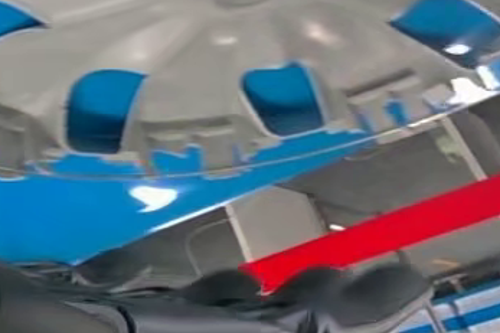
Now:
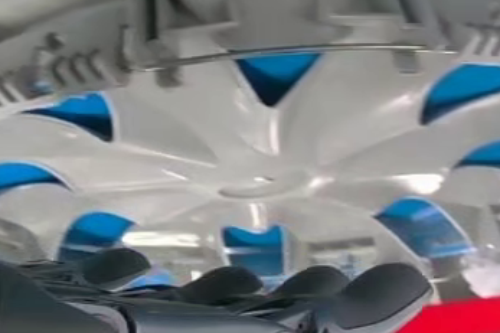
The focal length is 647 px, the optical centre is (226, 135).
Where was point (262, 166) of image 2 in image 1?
out of view
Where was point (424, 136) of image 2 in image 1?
out of view
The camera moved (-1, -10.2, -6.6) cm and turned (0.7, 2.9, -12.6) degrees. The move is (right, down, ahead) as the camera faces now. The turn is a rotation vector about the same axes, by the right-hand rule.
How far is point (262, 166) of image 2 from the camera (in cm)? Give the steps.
In image 1: out of view, so can't triangulate
Depth ≈ 36.5 cm
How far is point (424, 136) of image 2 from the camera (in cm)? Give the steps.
In image 1: out of view, so can't triangulate
Depth ≈ 36.1 cm
